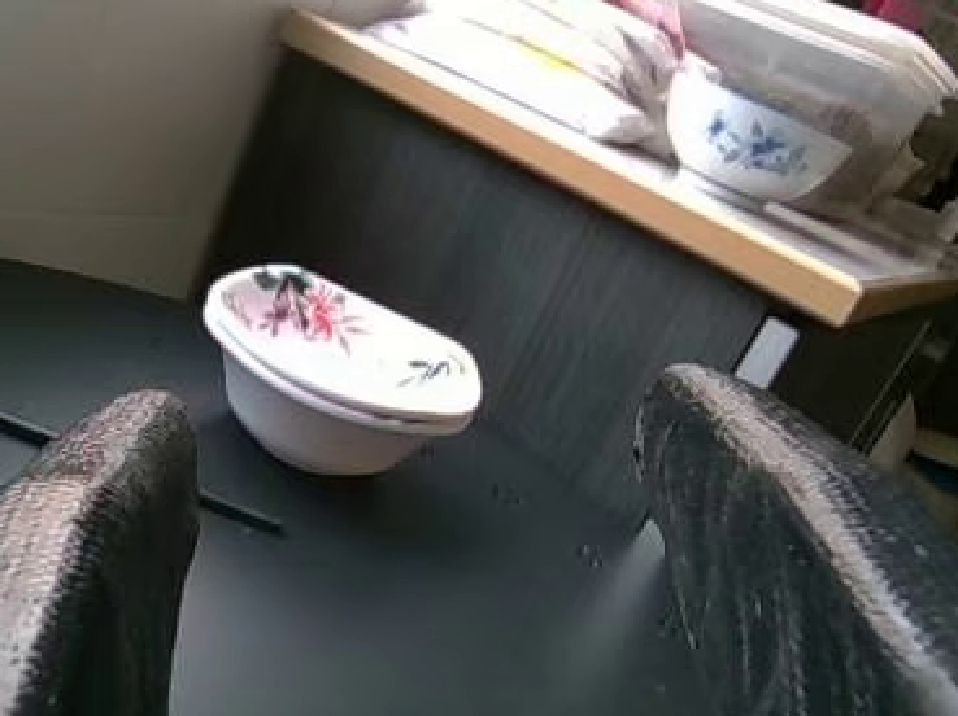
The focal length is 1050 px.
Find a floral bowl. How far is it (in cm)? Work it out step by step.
Pixel: (738, 143)
Edges: (668, 101), (817, 186)
Size in the image = sqrt((817 - 668)**2 + (186 - 101)**2) = 172 px
Actual size ~ 10.5 cm
Depth = focal length * actual size / size in the image = 1050 * 10.5 / 172 = 64.1 cm
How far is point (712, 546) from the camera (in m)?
0.086
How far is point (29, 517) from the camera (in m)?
0.072
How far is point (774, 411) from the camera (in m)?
0.086
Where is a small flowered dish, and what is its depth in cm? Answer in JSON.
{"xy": [318, 333], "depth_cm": 56.3}
